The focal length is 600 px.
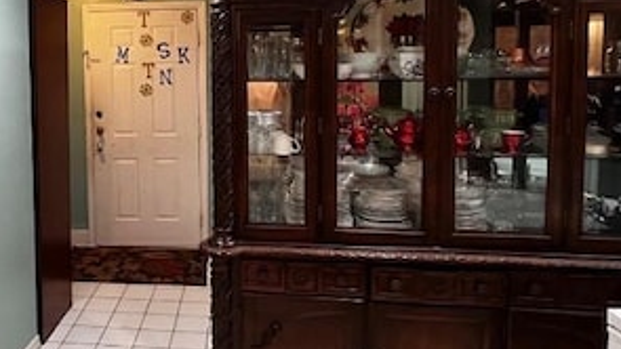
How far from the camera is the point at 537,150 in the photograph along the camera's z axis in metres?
2.51

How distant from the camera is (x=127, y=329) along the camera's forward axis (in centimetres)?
353

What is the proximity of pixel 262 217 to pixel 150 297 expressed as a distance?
6.24 ft

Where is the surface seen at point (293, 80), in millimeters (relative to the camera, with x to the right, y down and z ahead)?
(-76, -373, 2395)

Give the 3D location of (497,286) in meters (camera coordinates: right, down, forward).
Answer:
(0.64, 0.39, 2.45)

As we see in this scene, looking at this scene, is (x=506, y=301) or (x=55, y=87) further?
(x=55, y=87)

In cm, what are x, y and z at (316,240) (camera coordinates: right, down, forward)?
(0, 25, 243)

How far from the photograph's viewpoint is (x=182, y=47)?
14.7 feet

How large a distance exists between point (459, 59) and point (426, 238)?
685 millimetres

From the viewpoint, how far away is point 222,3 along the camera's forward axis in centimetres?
226

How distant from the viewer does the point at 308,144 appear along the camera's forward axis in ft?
7.78

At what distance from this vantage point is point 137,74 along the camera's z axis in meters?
4.47

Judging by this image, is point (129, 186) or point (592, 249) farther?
point (129, 186)

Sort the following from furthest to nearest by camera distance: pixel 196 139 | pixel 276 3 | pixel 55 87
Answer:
pixel 196 139, pixel 55 87, pixel 276 3

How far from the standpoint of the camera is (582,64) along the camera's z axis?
237 cm

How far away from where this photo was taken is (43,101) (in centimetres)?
306

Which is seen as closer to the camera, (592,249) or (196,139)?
(592,249)

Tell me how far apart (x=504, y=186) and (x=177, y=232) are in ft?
9.41

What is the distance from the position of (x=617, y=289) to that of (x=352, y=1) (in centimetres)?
137

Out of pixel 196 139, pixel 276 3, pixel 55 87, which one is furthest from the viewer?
pixel 196 139

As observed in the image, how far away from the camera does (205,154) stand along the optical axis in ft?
15.2

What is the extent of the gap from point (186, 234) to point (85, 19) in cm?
190

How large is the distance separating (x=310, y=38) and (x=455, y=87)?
0.56 m
